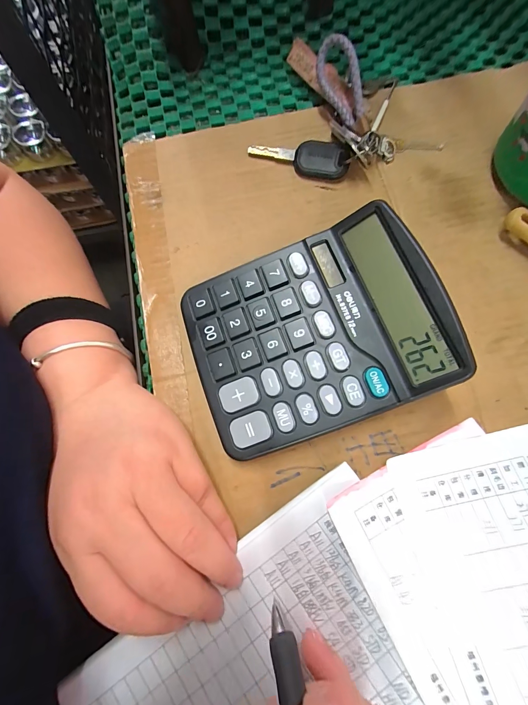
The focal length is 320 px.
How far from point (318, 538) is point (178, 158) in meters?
0.29

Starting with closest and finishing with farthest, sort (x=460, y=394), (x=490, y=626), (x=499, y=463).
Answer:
1. (x=490, y=626)
2. (x=499, y=463)
3. (x=460, y=394)

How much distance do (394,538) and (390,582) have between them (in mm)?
21

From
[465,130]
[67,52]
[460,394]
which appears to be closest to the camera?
[460,394]

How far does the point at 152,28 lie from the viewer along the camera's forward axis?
282 millimetres

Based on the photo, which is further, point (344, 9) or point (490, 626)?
point (344, 9)

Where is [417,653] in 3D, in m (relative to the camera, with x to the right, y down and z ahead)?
(0.073, 0.142, 0.149)

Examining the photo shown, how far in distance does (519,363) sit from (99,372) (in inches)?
10.42

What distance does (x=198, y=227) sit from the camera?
238 mm

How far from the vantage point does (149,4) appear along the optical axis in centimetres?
27.0

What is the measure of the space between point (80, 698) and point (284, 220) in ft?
0.99

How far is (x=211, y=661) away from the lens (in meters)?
0.16

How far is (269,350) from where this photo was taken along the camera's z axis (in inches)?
7.52

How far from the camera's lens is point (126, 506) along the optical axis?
0.452ft

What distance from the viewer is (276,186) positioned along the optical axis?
246mm

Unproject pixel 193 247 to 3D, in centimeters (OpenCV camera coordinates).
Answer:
(-5.3, -7.8, 23.5)

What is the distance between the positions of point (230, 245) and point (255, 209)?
3.5 centimetres

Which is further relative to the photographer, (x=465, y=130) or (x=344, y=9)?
(x=344, y=9)

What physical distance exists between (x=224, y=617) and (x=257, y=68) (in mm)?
415

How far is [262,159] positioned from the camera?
25.1cm

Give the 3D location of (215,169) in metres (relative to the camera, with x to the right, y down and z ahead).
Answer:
(-0.038, -0.145, 0.250)

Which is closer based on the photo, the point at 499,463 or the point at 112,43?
the point at 499,463

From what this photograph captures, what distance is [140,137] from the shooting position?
261 mm
